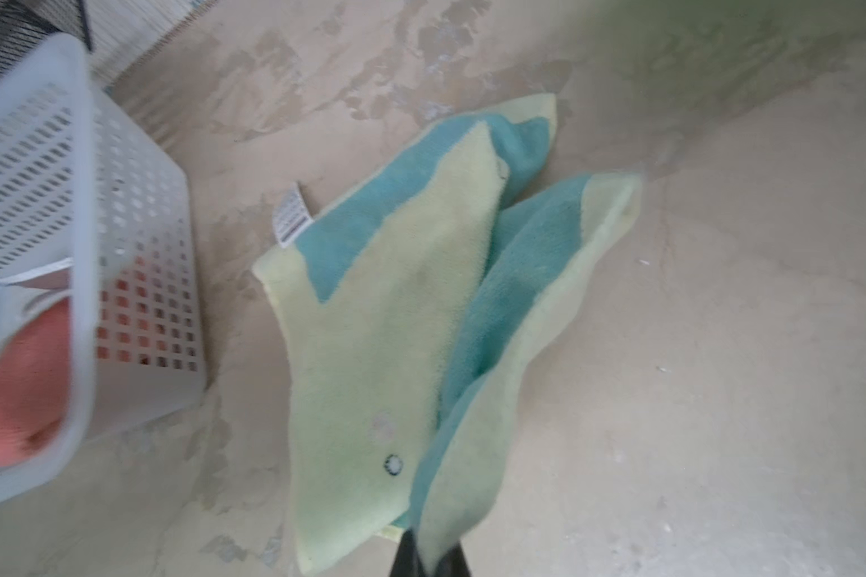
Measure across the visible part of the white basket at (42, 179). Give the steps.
Physical size ≈ 25.8 cm
Opposite edges: (59, 34), (59, 471)
Size in the image = 471 - 34 = 437 px
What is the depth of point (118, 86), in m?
0.410
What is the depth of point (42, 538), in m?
0.321
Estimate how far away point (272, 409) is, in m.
0.265
